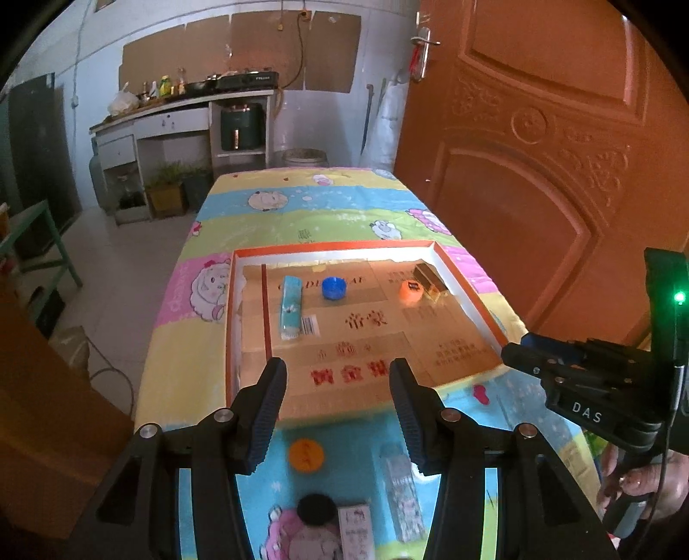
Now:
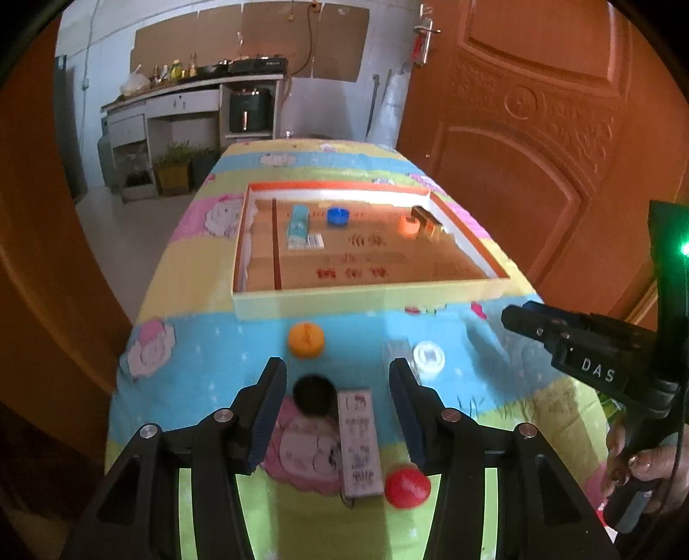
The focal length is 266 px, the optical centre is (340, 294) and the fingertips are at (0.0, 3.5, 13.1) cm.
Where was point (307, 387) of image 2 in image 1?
[310, 507]
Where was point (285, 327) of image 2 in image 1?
[284, 448]
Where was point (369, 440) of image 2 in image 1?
[367, 546]
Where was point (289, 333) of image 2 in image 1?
[288, 453]
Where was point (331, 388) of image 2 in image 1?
[332, 503]
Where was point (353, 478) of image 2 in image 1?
out of view
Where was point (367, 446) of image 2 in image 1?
[366, 551]
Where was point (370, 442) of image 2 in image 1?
[368, 548]
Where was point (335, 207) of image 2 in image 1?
[330, 275]
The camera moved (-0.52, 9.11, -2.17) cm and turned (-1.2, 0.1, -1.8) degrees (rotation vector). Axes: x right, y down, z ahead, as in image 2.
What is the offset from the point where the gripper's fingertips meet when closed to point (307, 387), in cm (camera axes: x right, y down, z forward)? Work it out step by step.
Match in image 1: (310, 507)
Lens distortion: too large to triangulate
Estimated depth ≈ 17.8 cm
Right of the camera ≈ -2.3 cm
Down from the camera ≈ 6.5 cm
From the fingertips = (right, down, depth) - fingertips = (-2.3, 6.5, 17.8) - (0.0, 3.5, 13.1) = (-2.3, 3.0, 4.7) cm
Is that point where the fingertips would close? no
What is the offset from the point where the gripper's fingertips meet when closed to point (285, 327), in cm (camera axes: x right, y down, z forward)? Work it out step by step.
Match in image 1: (284, 448)
Lens distortion: too large to triangulate
Estimated depth ≈ 22.3 cm
Right of the camera = (x - centre x) * depth / focal length = (285 - 340) * 22.3 / 266 = -4.6 cm
Down from the camera = (y - centre y) * depth / focal length = (327 - 294) * 22.3 / 266 = 2.8 cm
From the fingertips = (right, down, depth) - fingertips = (-4.6, 2.8, 22.3) - (0.0, 3.5, 13.1) = (-4.6, -0.7, 9.2) cm
Is that point where the fingertips would close? no
